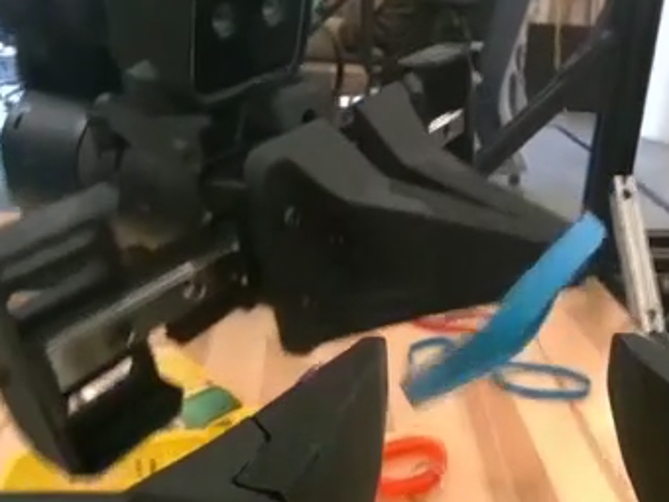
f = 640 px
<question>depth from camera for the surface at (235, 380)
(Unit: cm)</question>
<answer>47.7 centimetres</answer>
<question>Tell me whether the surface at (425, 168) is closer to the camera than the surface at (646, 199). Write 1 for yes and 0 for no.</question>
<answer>1</answer>
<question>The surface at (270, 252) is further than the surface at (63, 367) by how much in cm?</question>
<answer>2.3 centimetres</answer>
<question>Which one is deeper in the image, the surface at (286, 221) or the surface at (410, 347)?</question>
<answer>the surface at (410, 347)</answer>
